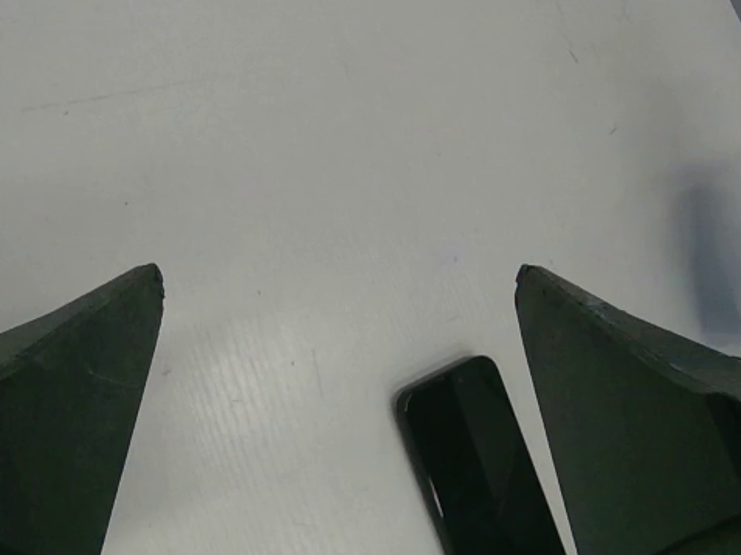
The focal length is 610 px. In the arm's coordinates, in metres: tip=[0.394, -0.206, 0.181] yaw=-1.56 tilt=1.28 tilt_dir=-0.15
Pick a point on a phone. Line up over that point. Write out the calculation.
Phone: pixel (476, 478)
Where the gripper would land: (182, 353)
Gap right in the image ≈ 0.163 m
Gap up in the image ≈ -0.059 m
Image right, in the arm's axes = (cos(yaw), sin(yaw)) = (cos(-1.56), sin(-1.56)) = (0.011, -1.000)
Image up, in the arm's axes = (-sin(yaw), cos(yaw)) = (1.000, 0.011)
Move = gap right × image right + gap up × image up = 0.163 × (0.011, -1.000) + (-0.059) × (1.000, 0.011) = (-0.057, -0.164) m
Goal = tip + move = (0.394, -0.206) + (-0.057, -0.164) = (0.337, -0.370) m
Distance to move = √((-0.057)² + (-0.164)²) = 0.174 m
Lined up to begin with (within 0.02 m)? 0.174 ≥ 0.02, so no
